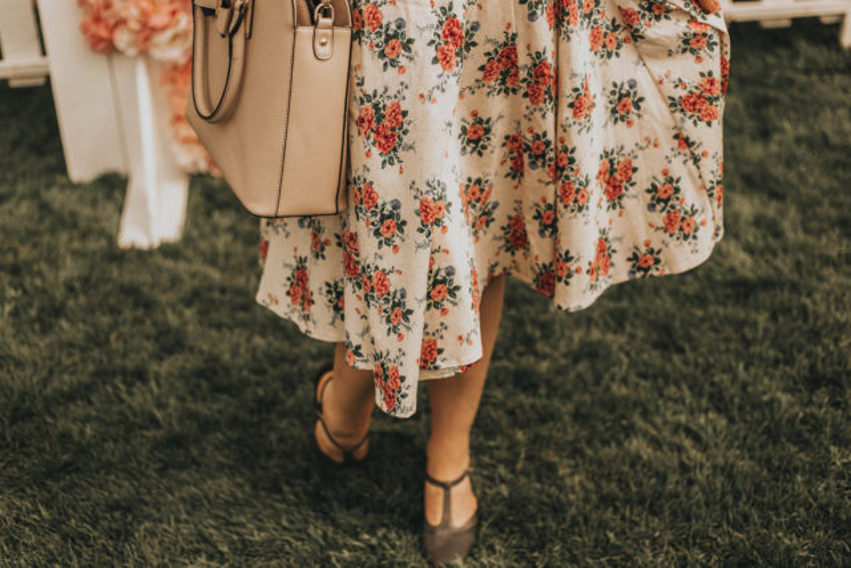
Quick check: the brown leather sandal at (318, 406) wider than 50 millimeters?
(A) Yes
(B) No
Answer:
A
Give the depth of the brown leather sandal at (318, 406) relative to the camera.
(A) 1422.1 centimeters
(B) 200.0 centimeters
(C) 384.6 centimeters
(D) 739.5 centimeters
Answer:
B
